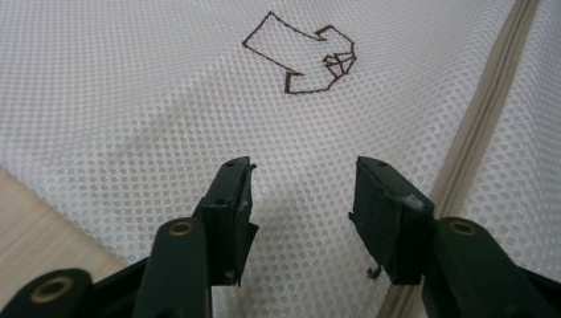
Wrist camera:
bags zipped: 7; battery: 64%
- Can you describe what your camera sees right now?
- White mesh fabric fills most of the view, with a dark brown outlined design near the top and a beige strip running down the right side. Two black gripper fingers reach in from the bottom with nothing between them but fabric. A bit of light wood-like surface shows at the lower left.
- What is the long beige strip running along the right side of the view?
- It looks like a zipper sewn into the white mesh fabric.
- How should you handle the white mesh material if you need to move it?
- Grip a loose fold gently and lift slowly so the mesh doesn't snag or tear.
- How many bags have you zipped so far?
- 7 bags
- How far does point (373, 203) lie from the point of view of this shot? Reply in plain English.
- In this image, the depth of point (373, 203) is roughly 82 mm.
